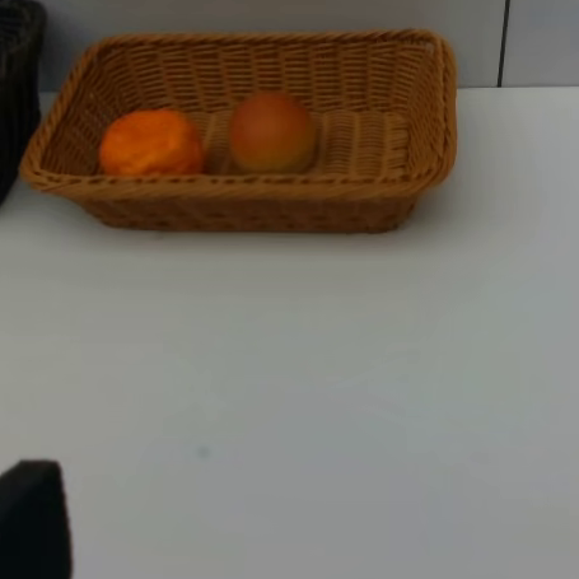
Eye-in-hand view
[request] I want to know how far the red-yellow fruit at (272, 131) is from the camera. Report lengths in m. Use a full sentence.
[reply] The distance from the camera to the red-yellow fruit at (272, 131) is 0.555 m.
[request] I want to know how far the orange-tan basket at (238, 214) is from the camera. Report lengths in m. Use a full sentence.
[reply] The distance from the camera to the orange-tan basket at (238, 214) is 0.536 m.
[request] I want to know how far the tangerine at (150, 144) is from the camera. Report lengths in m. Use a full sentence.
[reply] The distance from the camera to the tangerine at (150, 144) is 0.532 m.
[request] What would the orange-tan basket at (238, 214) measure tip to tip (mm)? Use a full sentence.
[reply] In real life, the orange-tan basket at (238, 214) is about 293 mm long.
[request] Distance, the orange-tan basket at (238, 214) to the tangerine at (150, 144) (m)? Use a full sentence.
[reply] The straight-line distance between the orange-tan basket at (238, 214) and the tangerine at (150, 144) is 0.077 m.
